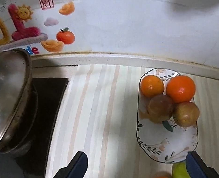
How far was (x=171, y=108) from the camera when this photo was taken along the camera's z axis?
11.96 inches

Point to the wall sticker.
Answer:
(11, 25)

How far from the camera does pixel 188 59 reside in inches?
15.91

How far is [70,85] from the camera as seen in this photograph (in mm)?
440

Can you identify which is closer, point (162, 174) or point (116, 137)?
point (162, 174)

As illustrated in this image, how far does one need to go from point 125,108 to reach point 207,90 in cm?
28.1

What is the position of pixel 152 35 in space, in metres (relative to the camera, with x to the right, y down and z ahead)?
(0.111, -0.152, 0.362)

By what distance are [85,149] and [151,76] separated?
0.248 m

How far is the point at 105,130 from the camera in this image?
35.0 centimetres

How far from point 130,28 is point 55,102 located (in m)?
0.297

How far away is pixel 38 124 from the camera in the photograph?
373 millimetres

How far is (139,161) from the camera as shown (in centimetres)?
29.8

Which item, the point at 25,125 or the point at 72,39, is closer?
the point at 25,125

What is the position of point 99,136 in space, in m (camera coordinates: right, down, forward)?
(-0.026, 0.118, 0.342)

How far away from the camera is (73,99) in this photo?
0.412 m

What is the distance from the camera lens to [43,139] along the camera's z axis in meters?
0.346

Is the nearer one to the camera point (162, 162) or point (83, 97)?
point (162, 162)

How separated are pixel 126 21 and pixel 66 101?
0.276 metres
